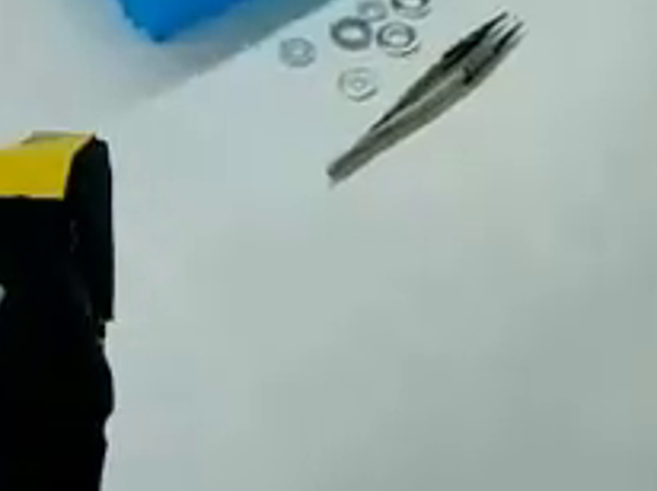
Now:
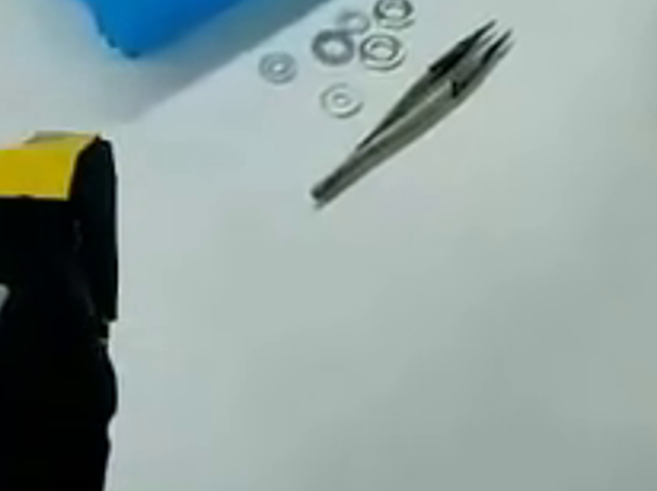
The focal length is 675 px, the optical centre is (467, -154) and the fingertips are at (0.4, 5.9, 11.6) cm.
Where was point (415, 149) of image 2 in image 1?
[428, 133]
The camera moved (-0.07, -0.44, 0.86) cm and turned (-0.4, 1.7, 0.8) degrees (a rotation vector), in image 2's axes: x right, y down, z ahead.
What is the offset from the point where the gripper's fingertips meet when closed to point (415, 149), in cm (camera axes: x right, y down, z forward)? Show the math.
Match in image 1: (428, 133)
Lens distortion: too large to triangulate
Depth by eye ~ 24.4 cm
Right of the camera ~ -2.0 cm
Down from the camera ~ 11.9 cm
Offset = (right, down, depth) - fingertips = (-2.0, 11.9, 24.4) - (0.4, 5.9, 11.6) = (-2.4, 6.0, 12.8) cm
If I closed now, would that point be between the fingertips? no
